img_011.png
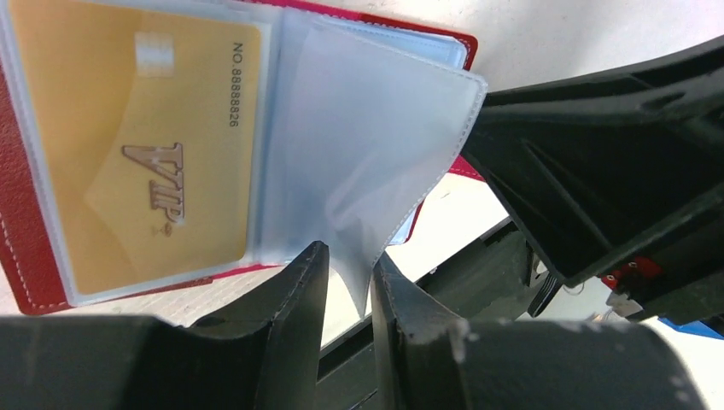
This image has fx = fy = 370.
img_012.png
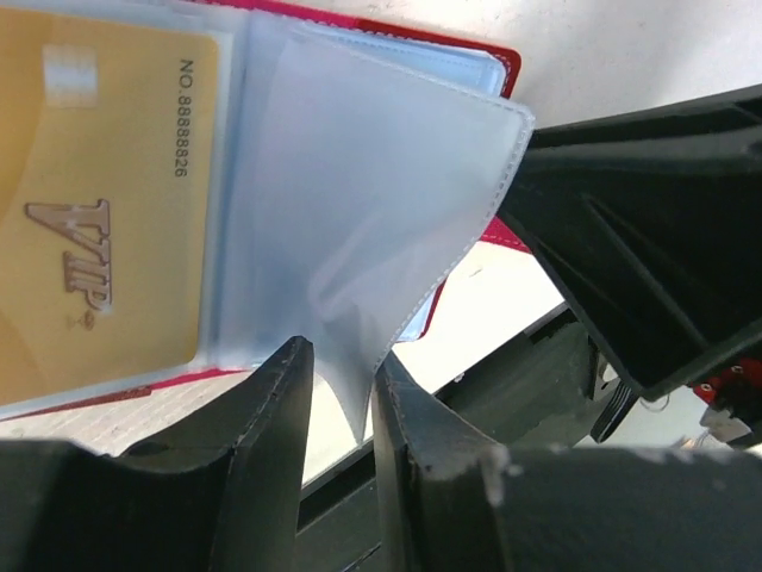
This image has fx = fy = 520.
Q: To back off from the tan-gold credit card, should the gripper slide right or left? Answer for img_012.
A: right
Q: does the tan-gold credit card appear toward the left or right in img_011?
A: left
